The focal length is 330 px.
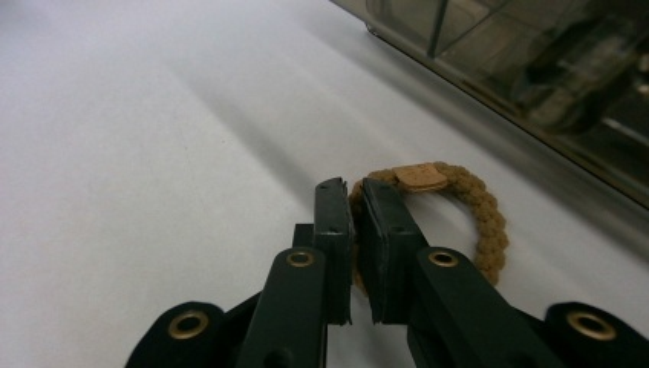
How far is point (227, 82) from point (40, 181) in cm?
8.8

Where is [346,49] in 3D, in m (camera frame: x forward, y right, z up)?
(0.170, 0.012, 0.068)

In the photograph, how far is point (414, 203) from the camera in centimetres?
10.4

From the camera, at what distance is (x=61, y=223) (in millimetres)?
124

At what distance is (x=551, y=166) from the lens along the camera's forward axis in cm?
12.9

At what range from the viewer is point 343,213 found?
0.082 m

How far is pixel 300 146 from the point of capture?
5.47 inches

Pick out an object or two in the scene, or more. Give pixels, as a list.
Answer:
- tan braided cord bracelet [466,209]

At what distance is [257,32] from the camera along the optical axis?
18.0cm

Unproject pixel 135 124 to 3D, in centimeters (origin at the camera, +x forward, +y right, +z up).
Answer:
(14.9, -8.5, 2.6)

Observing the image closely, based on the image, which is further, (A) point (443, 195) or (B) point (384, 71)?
(B) point (384, 71)

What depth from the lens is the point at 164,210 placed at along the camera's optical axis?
0.126 m

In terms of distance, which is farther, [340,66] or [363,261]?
[340,66]

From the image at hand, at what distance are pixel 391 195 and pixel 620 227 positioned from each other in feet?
0.297

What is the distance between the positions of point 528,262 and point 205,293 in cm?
10.8

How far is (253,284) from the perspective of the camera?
110 millimetres

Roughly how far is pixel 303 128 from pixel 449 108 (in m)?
0.065
